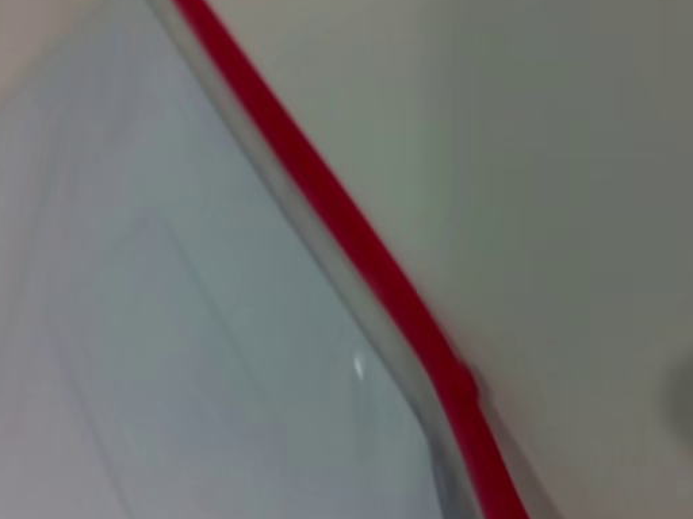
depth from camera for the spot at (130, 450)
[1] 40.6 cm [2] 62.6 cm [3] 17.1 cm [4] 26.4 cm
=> [4] 26.4 cm
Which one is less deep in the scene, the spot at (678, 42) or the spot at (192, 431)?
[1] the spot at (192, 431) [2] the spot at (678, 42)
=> [2] the spot at (678, 42)
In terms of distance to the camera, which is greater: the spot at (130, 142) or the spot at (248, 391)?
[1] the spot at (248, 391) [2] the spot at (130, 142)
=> [2] the spot at (130, 142)
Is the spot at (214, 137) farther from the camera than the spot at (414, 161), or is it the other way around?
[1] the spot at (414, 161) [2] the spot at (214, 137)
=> [2] the spot at (214, 137)
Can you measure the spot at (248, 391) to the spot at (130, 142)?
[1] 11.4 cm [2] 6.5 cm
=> [1] 11.4 cm
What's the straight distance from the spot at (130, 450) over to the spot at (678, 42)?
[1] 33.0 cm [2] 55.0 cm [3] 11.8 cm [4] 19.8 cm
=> [4] 19.8 cm
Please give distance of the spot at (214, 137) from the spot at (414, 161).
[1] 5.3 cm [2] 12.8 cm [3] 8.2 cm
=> [3] 8.2 cm
